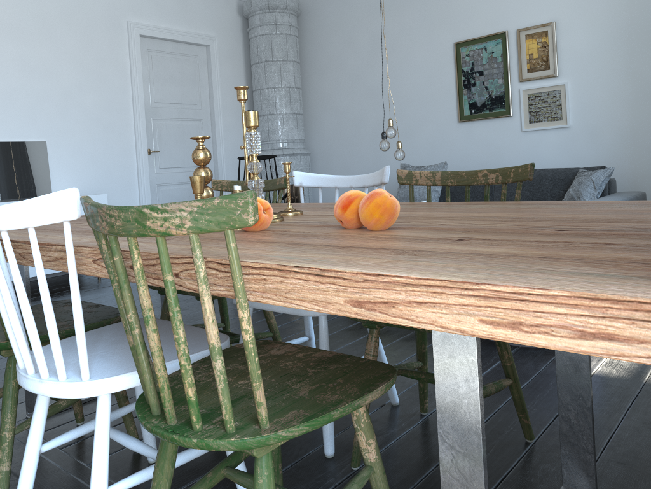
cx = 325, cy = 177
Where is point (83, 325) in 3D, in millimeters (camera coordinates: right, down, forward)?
(-494, 300, 1142)

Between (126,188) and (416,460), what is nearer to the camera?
(416,460)

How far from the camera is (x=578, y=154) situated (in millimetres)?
5022

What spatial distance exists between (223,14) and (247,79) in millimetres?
832

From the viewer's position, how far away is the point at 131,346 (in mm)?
1003

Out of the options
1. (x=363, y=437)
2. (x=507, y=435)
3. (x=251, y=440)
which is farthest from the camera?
(x=507, y=435)

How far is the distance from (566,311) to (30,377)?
1130 mm

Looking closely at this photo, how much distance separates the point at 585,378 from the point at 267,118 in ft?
18.4

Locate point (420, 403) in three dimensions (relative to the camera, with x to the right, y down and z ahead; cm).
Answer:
(32, 76, 187)

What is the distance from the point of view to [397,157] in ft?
12.4

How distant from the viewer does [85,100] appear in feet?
17.8

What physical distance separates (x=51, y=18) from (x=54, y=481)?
4.64 meters

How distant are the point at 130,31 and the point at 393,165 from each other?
314 centimetres

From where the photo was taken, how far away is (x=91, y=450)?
178cm

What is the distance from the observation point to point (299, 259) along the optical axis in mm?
831

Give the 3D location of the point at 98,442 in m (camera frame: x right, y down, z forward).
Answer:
(-0.48, 0.55, 1.17)

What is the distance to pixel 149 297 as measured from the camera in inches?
35.4

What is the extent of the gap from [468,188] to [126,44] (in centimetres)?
491

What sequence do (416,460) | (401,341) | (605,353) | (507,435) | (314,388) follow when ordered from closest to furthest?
(605,353), (314,388), (416,460), (507,435), (401,341)

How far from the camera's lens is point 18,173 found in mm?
4896

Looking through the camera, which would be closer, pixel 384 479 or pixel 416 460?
pixel 384 479

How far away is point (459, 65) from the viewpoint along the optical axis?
5.70 metres

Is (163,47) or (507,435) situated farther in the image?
(163,47)
